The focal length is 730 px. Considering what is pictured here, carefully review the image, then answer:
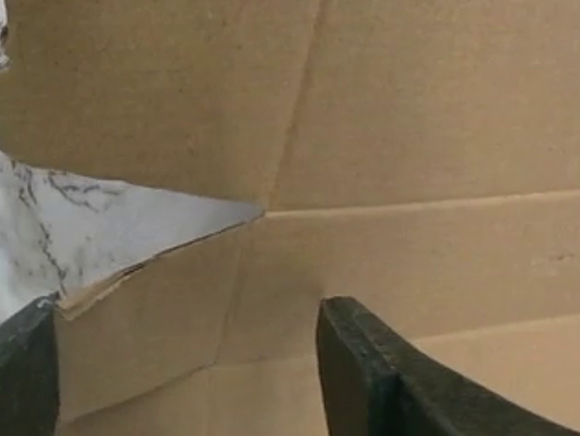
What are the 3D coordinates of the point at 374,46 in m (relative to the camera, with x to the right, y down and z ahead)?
(0.013, -0.027, 0.116)

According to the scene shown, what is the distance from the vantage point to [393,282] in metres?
0.16

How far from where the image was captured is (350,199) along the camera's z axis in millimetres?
138

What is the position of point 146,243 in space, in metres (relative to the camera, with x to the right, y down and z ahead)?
(-0.045, 0.008, 0.226)

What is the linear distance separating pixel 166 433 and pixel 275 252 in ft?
0.19

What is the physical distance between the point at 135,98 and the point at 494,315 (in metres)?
0.11

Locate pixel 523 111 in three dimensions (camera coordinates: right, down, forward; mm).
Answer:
(42, -19, 135)

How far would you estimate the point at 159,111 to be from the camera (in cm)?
11.1

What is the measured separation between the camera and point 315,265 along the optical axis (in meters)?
0.15

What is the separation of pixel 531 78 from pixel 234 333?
0.08 m

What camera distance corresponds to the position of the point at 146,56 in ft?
0.34

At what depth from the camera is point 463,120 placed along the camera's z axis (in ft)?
0.43

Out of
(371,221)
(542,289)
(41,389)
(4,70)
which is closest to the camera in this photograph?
(4,70)

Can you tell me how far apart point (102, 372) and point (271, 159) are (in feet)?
0.20

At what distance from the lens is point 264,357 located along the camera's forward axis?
0.17 metres

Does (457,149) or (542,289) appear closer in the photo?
(457,149)

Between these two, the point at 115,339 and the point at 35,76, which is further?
the point at 115,339

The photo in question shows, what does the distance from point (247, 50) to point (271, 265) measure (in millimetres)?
49

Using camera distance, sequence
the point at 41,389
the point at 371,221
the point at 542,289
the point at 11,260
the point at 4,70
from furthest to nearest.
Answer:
1. the point at 11,260
2. the point at 542,289
3. the point at 371,221
4. the point at 41,389
5. the point at 4,70

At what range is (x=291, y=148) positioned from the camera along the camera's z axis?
0.412 feet

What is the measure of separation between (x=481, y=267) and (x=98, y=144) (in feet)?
0.30

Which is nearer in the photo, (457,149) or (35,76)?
(35,76)

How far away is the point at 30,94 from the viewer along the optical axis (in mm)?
100
